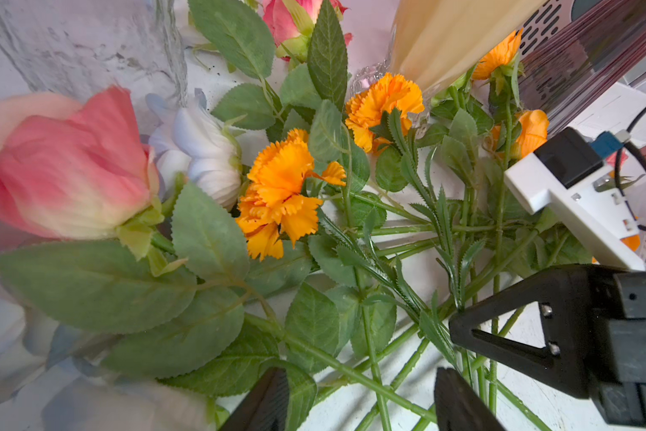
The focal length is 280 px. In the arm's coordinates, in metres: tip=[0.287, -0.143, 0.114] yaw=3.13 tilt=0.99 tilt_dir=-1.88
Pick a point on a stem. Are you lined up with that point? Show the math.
Stem: at (268, 327)
Spot straight below the gripper: (308, 380)
Gap right in the picture ≈ -0.022 m
Gap up in the picture ≈ 0.024 m
Picture right, in the arm's axes = (cos(yaw), sin(yaw)) = (cos(3.13), sin(3.13)) = (-1.000, 0.012)
Picture up, in the arm's axes = (-sin(yaw), cos(yaw)) = (-0.012, -1.000)
Move = gap right × picture right + gap up × picture up = -0.022 × (-1.000, 0.012) + 0.024 × (-0.012, -1.000) = (0.022, -0.024) m
Goal = tip + move = (0.287, -0.143) + (0.022, -0.024) = (0.309, -0.167) m
Length of the move = √(0.022² + (-0.024)²) = 0.033 m
Lined up (within 0.02 m)? 0.033 ≥ 0.02, so no
